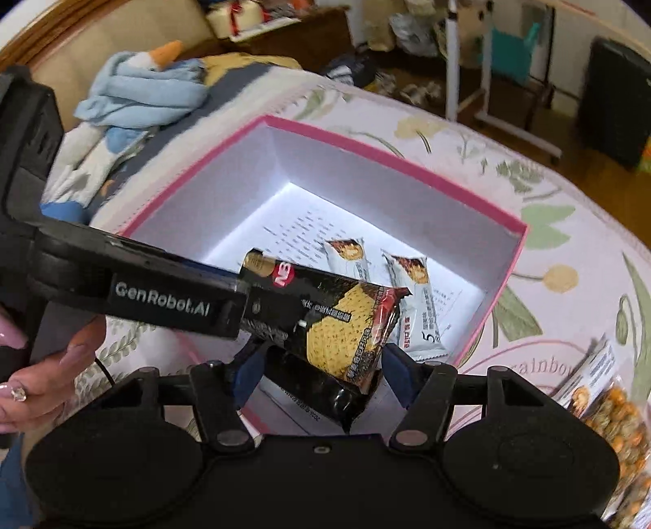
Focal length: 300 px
Operator: Compute the depth of the surface at (296, 197) in camera coordinates. Report lengths in inches.
Robot: 14.4 in
Operator: For my depth test, please say which of the surface at (227, 426) and the folded light-blue cloth at (142, 94) is the farther object.
Robot: the folded light-blue cloth at (142, 94)
Operator: Find the depth of the surface at (215, 69). Report lengths in inches.
Robot: 27.8 in
Operator: Please report the distance between the lens and the surface at (272, 495). Report lengths in inches.
Robot: 1.7 in
Operator: How far back from the lens is the surface at (174, 44) in inches?
Robot: 22.6 in
